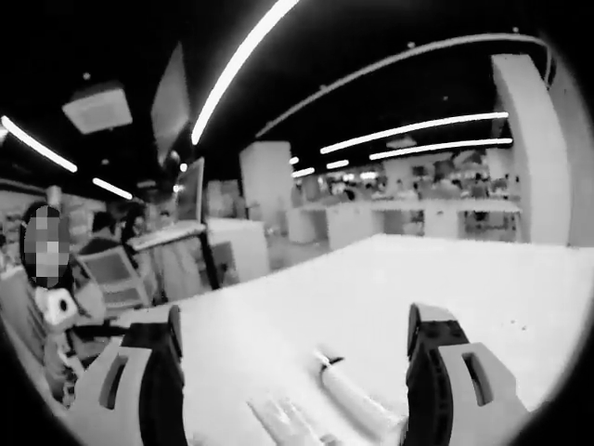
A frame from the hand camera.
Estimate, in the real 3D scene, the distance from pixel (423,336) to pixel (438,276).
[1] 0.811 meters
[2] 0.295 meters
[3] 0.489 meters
3
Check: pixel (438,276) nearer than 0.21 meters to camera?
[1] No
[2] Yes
1
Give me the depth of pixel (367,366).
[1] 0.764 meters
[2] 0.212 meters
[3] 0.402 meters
2
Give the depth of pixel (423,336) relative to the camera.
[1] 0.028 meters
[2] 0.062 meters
2
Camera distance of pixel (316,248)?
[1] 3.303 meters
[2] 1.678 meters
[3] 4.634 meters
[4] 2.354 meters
1
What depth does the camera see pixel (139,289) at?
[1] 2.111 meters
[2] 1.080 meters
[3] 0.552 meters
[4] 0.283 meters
2
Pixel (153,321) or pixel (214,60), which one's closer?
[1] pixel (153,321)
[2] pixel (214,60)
1
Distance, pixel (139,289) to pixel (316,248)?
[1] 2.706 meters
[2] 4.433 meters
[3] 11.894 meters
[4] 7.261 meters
1
